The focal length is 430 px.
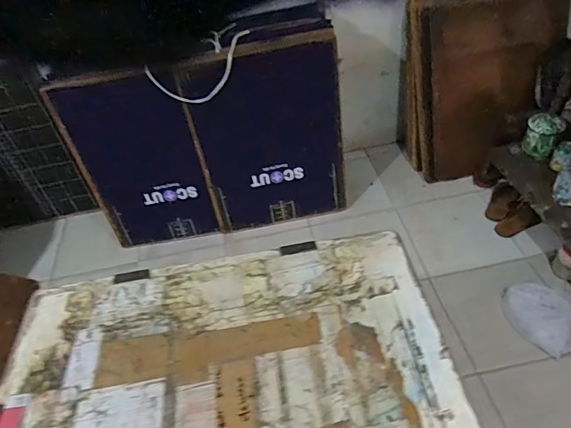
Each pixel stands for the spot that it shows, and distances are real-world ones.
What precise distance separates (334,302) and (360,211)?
131.3 cm

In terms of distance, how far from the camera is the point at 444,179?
2.115 meters

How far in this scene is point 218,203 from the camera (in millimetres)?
1973

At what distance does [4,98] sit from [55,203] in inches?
21.80

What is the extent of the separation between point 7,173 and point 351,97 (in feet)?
5.869

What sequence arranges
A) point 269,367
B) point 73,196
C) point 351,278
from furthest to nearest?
point 73,196 > point 351,278 > point 269,367

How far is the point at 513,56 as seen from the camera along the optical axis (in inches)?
76.55

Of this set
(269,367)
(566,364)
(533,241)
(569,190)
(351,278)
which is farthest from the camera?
(533,241)

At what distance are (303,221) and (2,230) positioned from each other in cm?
151.3

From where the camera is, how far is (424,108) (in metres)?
2.000

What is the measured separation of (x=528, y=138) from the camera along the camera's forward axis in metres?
1.758

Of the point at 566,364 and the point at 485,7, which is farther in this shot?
the point at 485,7

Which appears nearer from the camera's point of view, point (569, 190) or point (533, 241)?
point (569, 190)

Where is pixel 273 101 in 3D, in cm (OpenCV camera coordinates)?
(-4.7, -45.1, 172.8)

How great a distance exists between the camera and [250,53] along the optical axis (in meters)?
1.606

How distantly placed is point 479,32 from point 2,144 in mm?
2263

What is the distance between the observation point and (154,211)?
6.526 feet

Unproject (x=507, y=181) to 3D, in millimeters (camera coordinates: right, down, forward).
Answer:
(1028, -153, 2000)

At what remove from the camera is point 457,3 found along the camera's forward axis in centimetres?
183.3

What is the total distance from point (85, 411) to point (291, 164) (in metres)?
1.334

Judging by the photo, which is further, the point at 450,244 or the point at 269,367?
the point at 450,244

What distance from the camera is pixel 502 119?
202.9cm

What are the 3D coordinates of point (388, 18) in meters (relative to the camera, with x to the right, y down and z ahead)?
(0.480, -0.915, 2.015)
